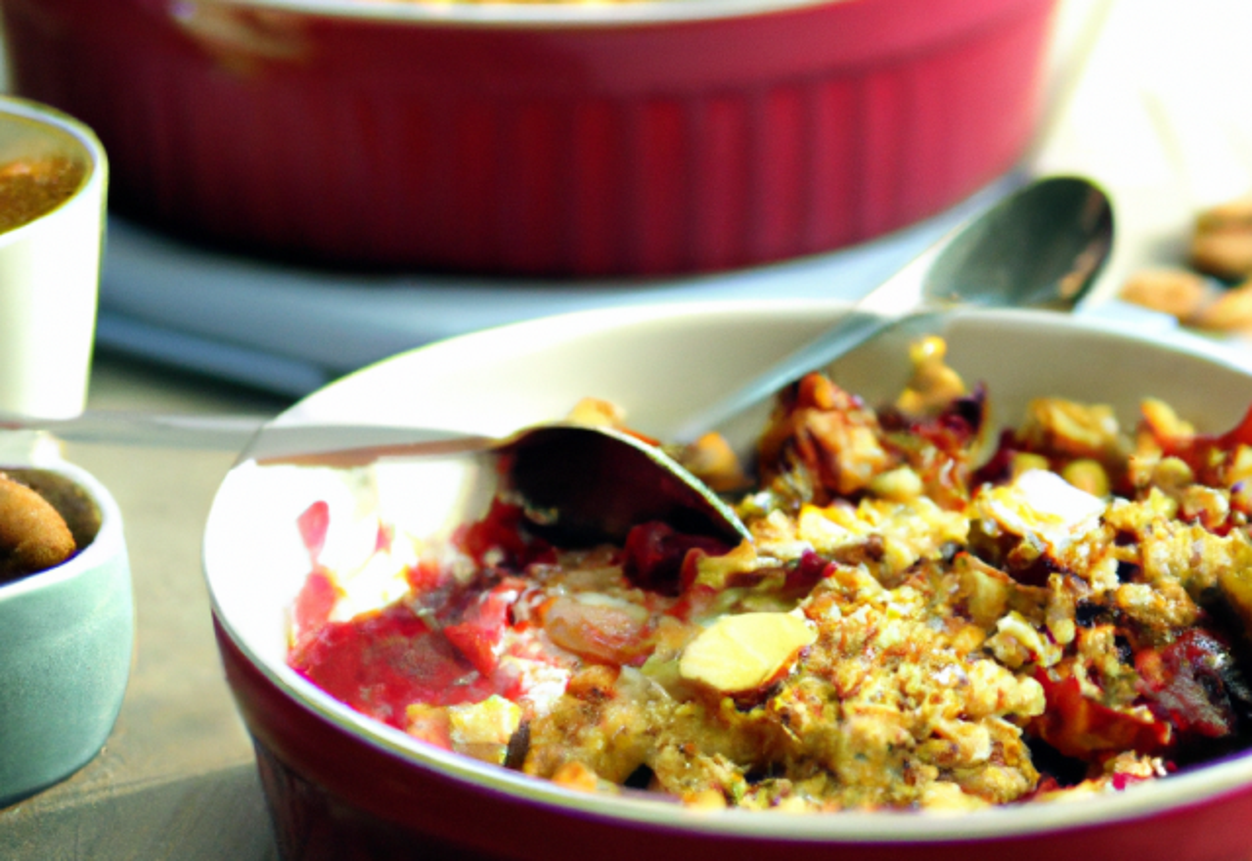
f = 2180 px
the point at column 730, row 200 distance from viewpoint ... 55.0 centimeters
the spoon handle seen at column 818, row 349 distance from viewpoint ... 41.5 centimeters
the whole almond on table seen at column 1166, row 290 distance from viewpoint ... 55.5 centimeters
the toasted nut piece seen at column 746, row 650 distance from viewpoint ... 34.4 centimeters
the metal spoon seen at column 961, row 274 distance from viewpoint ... 44.1 centimeters
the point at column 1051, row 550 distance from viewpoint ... 36.3 centimeters
